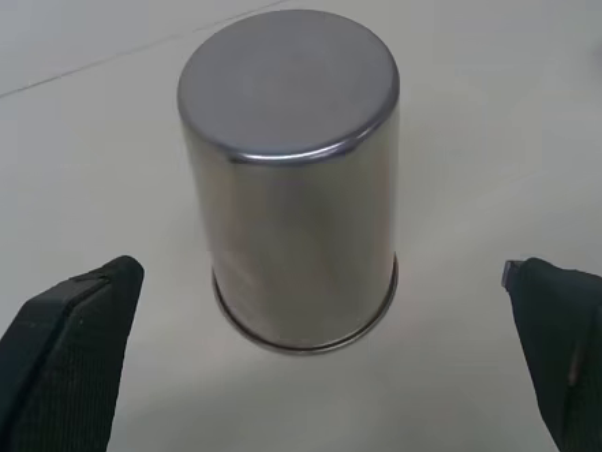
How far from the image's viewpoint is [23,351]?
2.51 inches

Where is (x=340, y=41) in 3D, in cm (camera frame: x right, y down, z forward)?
(0.9, -4.2, 12.3)

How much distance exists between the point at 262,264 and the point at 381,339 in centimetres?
4.7

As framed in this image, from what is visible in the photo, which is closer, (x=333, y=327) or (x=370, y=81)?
(x=370, y=81)

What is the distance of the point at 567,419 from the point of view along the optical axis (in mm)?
81

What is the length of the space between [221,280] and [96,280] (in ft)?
0.238

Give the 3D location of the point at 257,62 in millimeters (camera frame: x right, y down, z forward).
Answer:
(-10, -37, 122)

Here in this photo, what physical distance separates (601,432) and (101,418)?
0.228 ft

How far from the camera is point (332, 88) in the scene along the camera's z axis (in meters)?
0.116

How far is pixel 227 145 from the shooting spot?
4.35 inches

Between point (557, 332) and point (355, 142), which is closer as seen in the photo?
point (557, 332)

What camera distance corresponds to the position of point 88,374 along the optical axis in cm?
7.3

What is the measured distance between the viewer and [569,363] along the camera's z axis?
79 mm

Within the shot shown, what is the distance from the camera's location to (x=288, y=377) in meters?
0.154

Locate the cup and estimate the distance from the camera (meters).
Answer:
(292, 178), 0.113 meters

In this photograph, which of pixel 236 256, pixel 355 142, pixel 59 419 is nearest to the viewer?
pixel 59 419

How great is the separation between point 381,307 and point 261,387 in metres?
0.044

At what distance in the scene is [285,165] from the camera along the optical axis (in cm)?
11.0
